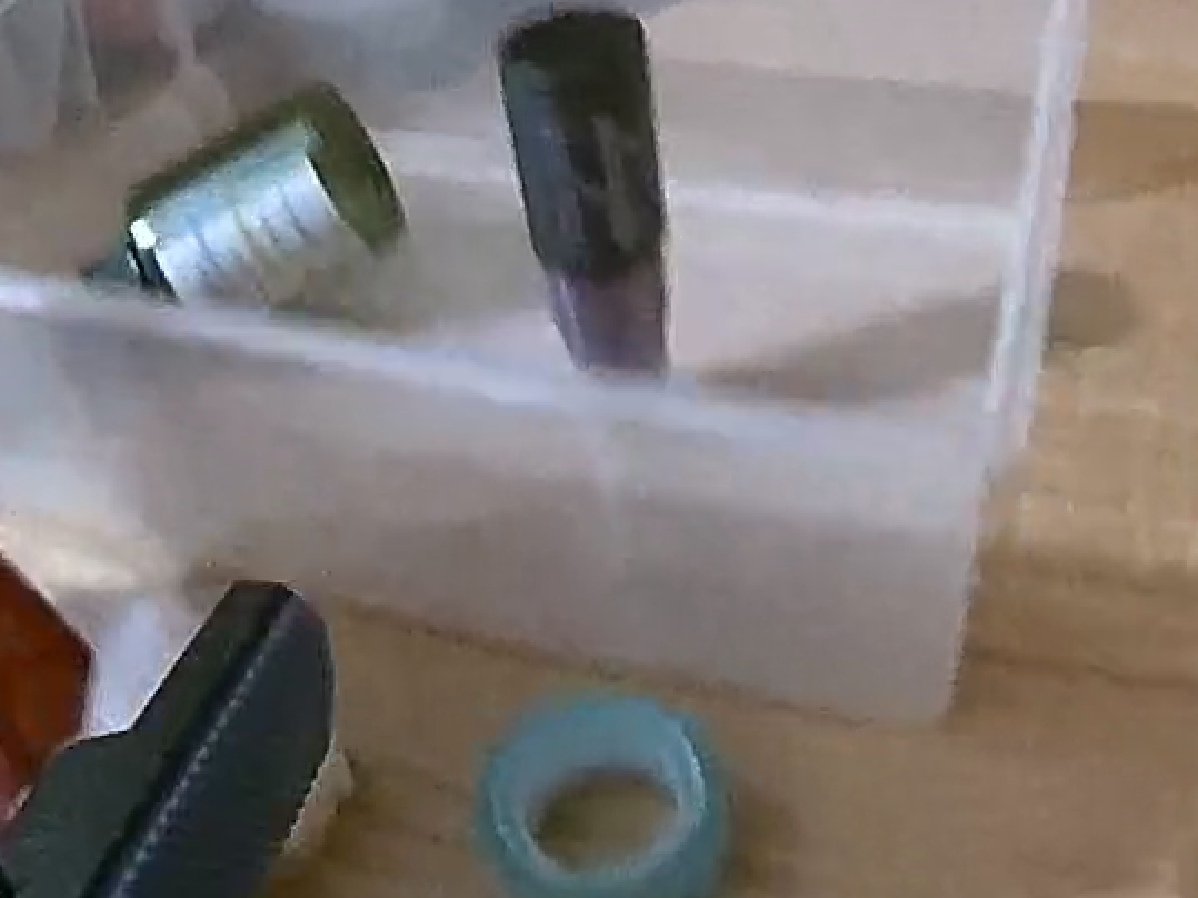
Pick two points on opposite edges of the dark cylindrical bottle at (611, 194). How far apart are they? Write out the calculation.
Real size ≈ 2.5 cm
Opposite edges: (520, 206), (663, 188)
Size in the image = √((663 − 520)² + (206 − 188)²) = 144 px
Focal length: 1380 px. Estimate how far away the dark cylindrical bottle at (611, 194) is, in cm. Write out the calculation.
Depth = focal length × real size / size in the image = 1380 × 2.5 / 144 = 24.0 cm
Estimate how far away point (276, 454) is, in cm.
22.1
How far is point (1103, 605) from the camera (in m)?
0.242
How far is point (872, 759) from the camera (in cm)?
22.0
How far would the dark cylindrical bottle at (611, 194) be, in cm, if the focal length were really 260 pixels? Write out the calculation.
Depth = focal length × real size / size in the image = 260 × 2.5 / 144 = 4.5 cm
